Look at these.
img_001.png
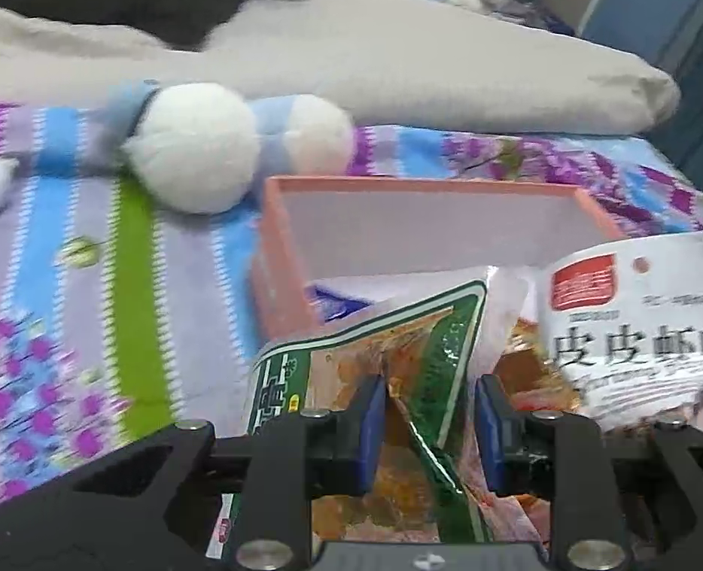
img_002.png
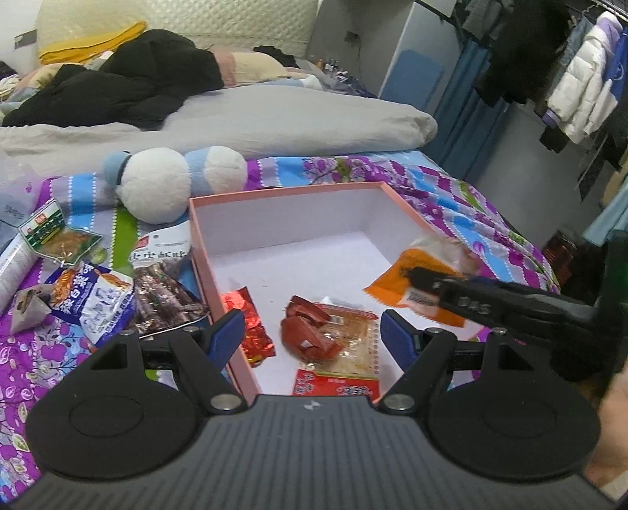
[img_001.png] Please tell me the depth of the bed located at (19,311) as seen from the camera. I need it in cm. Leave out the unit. 41.2
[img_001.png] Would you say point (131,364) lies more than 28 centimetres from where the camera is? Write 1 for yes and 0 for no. 1
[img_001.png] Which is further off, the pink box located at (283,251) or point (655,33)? point (655,33)
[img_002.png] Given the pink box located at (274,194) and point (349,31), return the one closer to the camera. pink box located at (274,194)
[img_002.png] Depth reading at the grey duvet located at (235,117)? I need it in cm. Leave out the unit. 68.0
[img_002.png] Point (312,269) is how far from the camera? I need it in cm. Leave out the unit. 46.9
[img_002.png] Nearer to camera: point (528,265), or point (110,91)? point (110,91)
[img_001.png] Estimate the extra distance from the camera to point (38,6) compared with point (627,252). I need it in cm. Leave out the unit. 36.6
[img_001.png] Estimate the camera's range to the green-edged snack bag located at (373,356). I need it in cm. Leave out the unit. 16.5
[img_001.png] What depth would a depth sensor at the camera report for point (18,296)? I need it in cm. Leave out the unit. 42.0
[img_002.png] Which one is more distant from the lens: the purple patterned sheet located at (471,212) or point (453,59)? point (453,59)
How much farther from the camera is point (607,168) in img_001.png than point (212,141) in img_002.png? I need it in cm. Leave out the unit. 21.1
